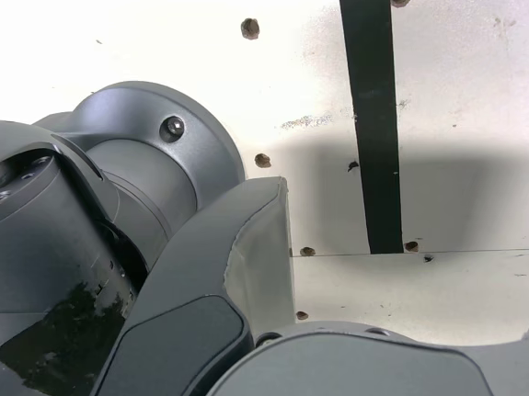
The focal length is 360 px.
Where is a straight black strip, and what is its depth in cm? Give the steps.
Location: (374, 130)
Endpoints: (355, 123), (396, 121)
Apparent size = √((396 − 355)² + (123 − 121)²) = 41 px
Physical size ≈ 2.0 cm
Depth = focal length × physical size / apparent size = 360 × 2.0 / 41 = 17.6 cm
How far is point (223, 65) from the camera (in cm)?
17.2
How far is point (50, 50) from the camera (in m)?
0.183
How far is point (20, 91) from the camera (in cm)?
20.1
